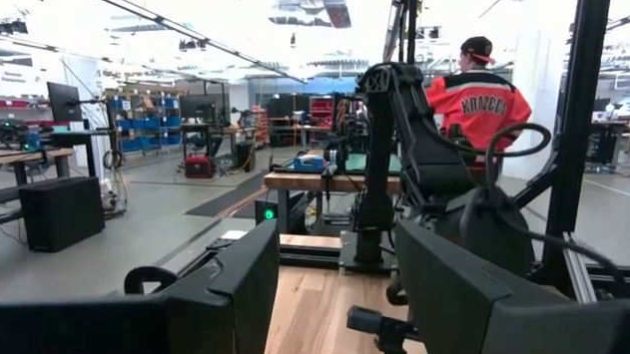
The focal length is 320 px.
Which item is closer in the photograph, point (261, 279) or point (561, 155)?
point (261, 279)

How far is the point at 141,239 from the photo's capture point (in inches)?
118.86

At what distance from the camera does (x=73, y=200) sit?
9.587 feet

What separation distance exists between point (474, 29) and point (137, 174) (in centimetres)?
600.7

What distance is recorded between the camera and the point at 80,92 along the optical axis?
13.056ft

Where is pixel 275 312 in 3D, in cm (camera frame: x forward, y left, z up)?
(56.1, 7.0, -23.7)

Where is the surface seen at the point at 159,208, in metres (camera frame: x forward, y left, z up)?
(3.899, 1.884, -0.386)

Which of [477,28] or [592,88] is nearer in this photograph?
[592,88]

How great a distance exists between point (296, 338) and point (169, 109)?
6054mm

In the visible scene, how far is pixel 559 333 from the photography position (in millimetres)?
44

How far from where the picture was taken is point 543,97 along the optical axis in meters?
4.350

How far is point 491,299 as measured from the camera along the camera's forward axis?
5.9 cm

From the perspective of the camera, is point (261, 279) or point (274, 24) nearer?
point (261, 279)

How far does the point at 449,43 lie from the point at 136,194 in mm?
5212

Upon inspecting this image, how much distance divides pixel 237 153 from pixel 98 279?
3.576 m

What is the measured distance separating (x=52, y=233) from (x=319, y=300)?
312.5 centimetres

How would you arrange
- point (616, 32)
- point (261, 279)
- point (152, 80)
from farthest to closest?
point (152, 80) → point (616, 32) → point (261, 279)

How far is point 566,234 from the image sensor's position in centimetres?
60.7

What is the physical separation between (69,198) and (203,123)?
305.7 centimetres

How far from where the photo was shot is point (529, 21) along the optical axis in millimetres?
4344

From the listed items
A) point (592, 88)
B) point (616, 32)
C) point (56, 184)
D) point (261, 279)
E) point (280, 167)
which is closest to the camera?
point (261, 279)

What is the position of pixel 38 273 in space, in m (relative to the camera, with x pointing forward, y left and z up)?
(2.404, 2.076, -0.727)

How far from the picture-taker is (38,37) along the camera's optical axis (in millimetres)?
4514
